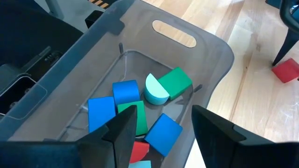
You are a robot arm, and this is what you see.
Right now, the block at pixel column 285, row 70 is twenty-four centimetres from the gripper tips.
